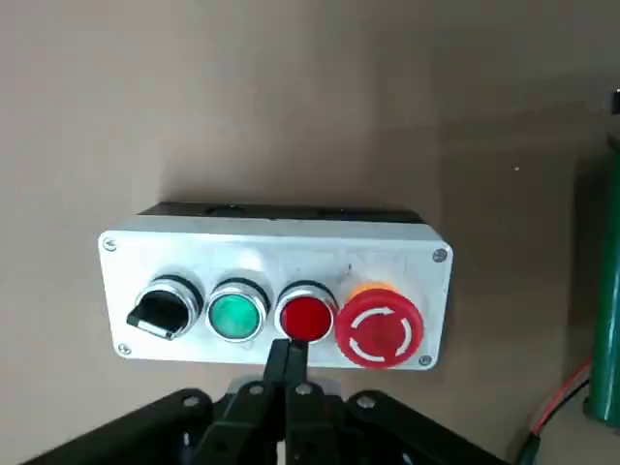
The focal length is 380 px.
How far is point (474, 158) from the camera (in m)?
0.227
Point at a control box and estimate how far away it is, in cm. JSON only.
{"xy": [207, 281], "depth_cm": 18.2}
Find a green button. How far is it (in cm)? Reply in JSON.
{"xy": [233, 315], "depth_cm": 17.5}
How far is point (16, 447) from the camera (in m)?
0.299
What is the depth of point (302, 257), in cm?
17.8
